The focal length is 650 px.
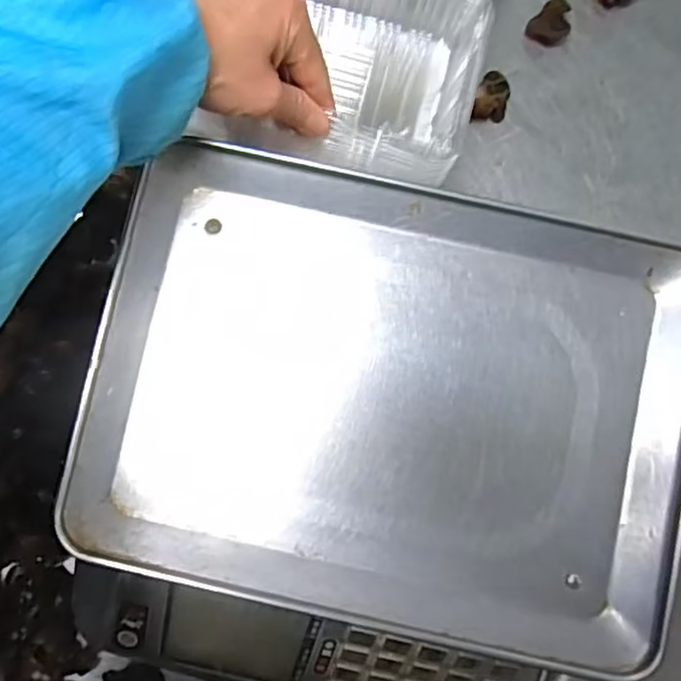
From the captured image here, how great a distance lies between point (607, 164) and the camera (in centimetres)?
49.7

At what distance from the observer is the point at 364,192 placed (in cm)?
37.8

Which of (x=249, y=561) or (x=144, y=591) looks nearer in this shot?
(x=249, y=561)

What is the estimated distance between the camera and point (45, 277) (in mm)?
429

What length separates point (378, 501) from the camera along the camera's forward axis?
0.372 metres

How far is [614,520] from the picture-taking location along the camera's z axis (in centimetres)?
37.9

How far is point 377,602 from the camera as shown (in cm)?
36.0

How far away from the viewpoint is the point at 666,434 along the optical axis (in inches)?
14.79

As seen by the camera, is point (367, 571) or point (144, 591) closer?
point (367, 571)

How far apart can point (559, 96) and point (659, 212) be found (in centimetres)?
11.3

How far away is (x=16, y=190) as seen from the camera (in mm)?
237

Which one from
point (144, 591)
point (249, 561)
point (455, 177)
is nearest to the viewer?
point (249, 561)

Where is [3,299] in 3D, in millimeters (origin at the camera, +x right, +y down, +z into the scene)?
(-136, -17, 253)

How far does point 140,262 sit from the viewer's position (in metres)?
0.358

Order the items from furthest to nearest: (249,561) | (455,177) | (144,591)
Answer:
(455,177) → (144,591) → (249,561)

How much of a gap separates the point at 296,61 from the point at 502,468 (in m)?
0.252

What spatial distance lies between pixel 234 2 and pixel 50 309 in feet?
0.758

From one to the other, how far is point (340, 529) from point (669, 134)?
378 millimetres

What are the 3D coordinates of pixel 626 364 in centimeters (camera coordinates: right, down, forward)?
(16.1, 1.3, 38.6)

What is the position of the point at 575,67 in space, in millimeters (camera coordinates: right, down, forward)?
(173, -203, 493)

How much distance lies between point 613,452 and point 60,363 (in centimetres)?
33.9

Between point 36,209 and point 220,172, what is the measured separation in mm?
142
